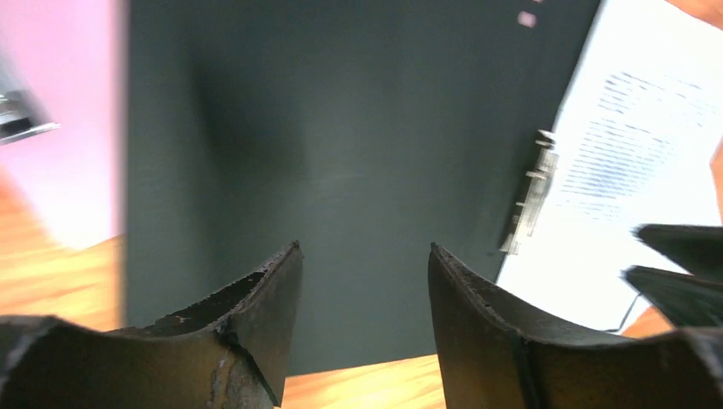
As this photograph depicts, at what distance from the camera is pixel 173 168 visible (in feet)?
0.633

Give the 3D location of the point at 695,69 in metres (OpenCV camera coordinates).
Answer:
(0.273, -0.116, 0.305)

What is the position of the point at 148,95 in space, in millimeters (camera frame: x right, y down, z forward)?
(-106, -54, 177)

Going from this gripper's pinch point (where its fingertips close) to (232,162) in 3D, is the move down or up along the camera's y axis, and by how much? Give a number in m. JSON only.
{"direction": "up", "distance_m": 0.043}

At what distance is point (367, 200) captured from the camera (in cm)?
24.2

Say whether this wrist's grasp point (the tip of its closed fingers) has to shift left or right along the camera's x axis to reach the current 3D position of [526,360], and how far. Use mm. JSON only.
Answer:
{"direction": "right", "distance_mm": 27}

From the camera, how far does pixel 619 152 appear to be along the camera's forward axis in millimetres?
309

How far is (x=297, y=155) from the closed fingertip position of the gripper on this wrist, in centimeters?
9.0

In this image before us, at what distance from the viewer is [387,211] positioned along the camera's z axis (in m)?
0.251

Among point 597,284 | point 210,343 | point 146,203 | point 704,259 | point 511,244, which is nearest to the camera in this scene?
point 210,343

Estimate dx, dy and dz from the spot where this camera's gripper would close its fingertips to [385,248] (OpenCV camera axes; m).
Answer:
(0.014, 0.011, 0.113)

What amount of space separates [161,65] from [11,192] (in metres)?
0.092

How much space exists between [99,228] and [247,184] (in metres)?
0.078

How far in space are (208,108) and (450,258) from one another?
14.4 centimetres

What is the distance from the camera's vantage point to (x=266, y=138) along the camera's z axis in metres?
0.204

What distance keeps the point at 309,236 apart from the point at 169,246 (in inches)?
3.17

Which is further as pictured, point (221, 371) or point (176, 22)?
point (176, 22)

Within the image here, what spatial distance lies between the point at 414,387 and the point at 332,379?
84 millimetres

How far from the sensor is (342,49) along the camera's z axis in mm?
201

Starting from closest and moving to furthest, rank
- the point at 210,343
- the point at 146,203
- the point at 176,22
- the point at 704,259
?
the point at 210,343
the point at 176,22
the point at 146,203
the point at 704,259

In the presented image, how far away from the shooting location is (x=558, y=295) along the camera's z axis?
0.357 meters

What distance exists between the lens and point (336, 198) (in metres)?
0.234

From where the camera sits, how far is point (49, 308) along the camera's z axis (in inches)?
7.77

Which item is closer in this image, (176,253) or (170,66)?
(170,66)

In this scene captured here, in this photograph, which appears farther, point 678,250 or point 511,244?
point 511,244

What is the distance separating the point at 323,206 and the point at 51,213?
13.9 cm

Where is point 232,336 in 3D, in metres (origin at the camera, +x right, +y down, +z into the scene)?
(-0.026, 0.025, 0.070)
